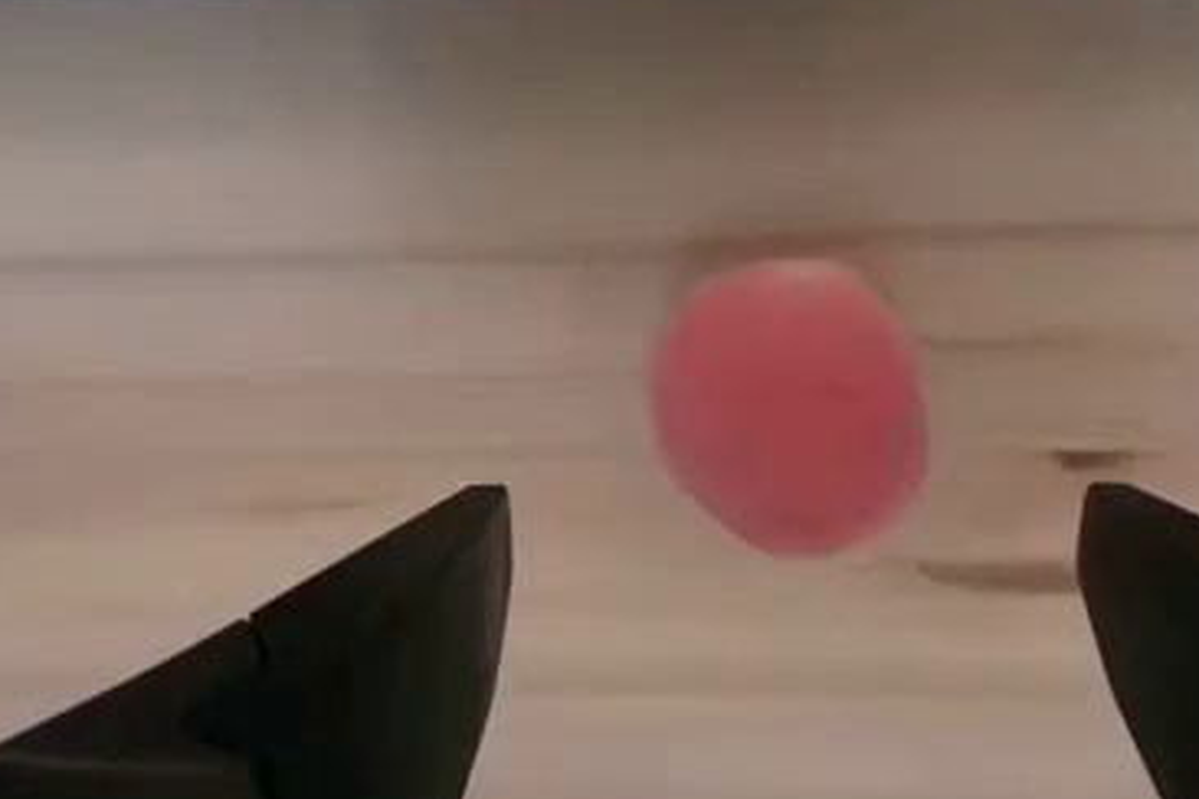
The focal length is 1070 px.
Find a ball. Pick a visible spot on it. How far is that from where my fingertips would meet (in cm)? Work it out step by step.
Where the fingertips would meet: at (815, 532), depth ≈ 10.9 cm
Ball: at (781, 371), depth ≈ 12.1 cm
Ahead = object depth − fingertip depth = 12.1 − 10.9 = 1.2 cm
Right of the fingertips ≈ -0.3 cm
Down from the fingertips ≈ -1.6 cm
Distance = √(ahead² + right² + down²) = √(1.2² + (-0.3)² + (-1.6)²) = 2.0 cm
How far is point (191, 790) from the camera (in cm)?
5.2
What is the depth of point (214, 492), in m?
0.146
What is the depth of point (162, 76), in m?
0.123
